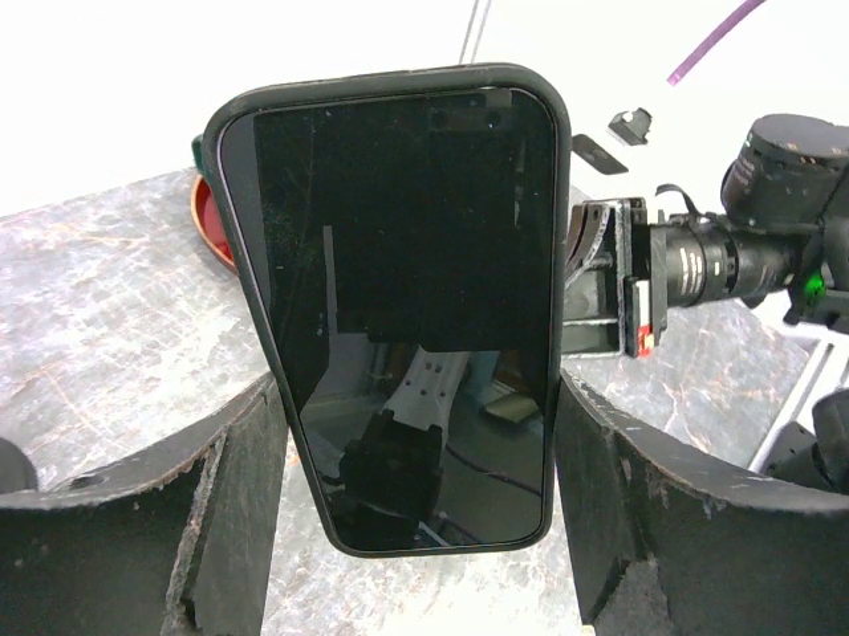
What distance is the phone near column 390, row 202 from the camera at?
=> Maybe 11.1 cm.
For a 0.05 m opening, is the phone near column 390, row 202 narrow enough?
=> nope
